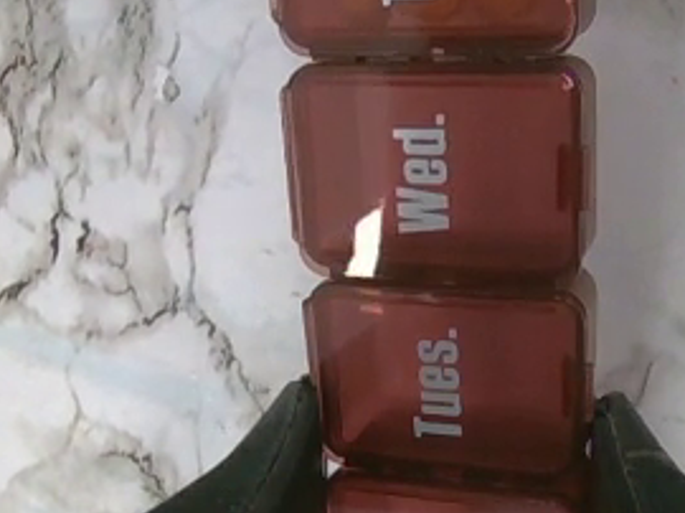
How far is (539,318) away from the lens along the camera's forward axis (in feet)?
0.408

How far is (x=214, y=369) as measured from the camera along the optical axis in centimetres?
21.7

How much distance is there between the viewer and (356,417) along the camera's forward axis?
139mm

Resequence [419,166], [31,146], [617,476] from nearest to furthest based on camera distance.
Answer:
[617,476]
[419,166]
[31,146]

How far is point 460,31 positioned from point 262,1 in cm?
9.5

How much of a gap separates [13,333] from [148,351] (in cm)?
3.2

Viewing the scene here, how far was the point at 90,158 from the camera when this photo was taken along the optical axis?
22.1 cm

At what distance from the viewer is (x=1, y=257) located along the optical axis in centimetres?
23.0

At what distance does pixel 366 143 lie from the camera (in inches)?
5.01

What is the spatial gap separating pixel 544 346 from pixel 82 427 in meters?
0.134

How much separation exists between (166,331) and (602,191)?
9.7 centimetres

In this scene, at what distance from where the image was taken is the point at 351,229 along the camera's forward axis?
0.132 meters

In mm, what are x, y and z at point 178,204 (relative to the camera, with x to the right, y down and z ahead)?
(-33, -11, 215)

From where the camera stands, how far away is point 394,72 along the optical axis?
0.407 ft

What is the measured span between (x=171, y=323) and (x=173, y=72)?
0.171 ft

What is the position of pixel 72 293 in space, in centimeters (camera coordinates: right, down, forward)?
(-5.7, 0.8, 22.6)

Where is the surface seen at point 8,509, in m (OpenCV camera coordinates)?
(-0.074, 0.057, 0.236)

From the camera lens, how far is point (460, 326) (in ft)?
0.422

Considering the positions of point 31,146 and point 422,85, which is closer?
point 422,85

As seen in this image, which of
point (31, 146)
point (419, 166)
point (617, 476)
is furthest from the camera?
point (31, 146)

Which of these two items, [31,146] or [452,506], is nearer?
[452,506]

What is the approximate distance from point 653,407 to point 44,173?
0.137 metres

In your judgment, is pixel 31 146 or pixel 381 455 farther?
pixel 31 146
